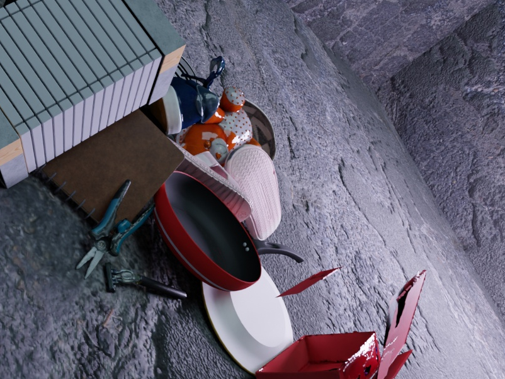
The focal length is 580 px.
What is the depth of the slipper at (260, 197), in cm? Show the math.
Opposite edges: (241, 145), (272, 233)
Real size across the line of sight ~ 17.6 cm
Apparent size = sqrt((272 - 241)**2 + (233 - 145)**2) = 93 px
Depth = focal length * real size / apparent size = 580 * 17.6 / 93 = 109.8 cm
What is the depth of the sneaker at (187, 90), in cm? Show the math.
Opposite edges: (149, 105), (220, 75)
Real size across the line of sight ~ 13.6 cm
Apparent size = sqrt((220 - 149)**2 + (105 - 75)**2) = 77 px
Depth = focal length * real size / apparent size = 580 * 13.6 / 77 = 102.4 cm
